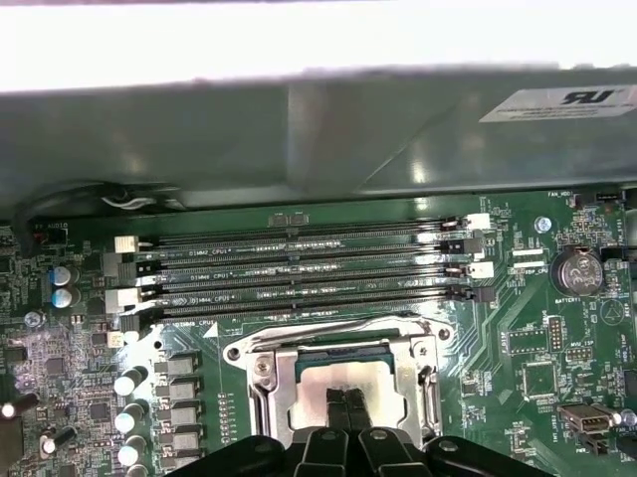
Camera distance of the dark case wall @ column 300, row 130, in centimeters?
8.3 cm
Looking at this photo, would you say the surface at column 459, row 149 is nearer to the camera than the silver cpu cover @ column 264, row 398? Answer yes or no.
Yes
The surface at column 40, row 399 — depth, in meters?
0.164 m
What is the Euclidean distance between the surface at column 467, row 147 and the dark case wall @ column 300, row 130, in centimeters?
4.7 cm
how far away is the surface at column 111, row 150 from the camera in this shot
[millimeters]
93 mm
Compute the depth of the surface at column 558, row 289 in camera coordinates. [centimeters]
18.3 cm
